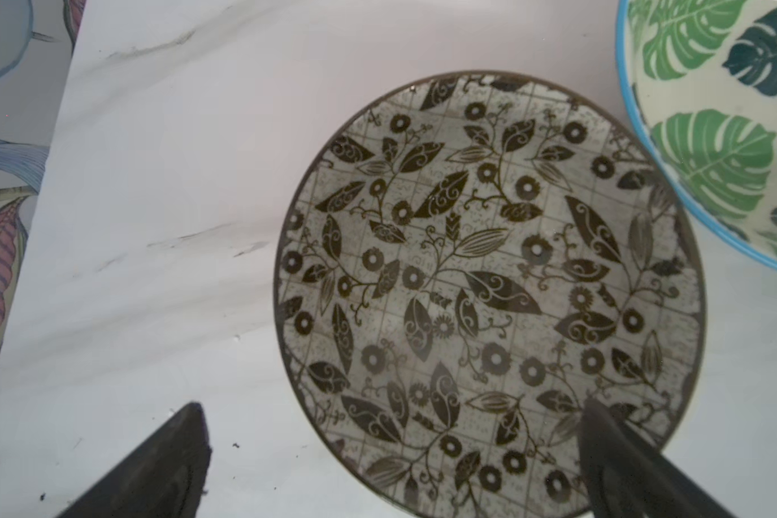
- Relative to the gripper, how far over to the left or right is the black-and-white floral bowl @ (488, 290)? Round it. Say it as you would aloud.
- four centimetres right
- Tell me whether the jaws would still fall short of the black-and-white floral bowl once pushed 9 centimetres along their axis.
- no
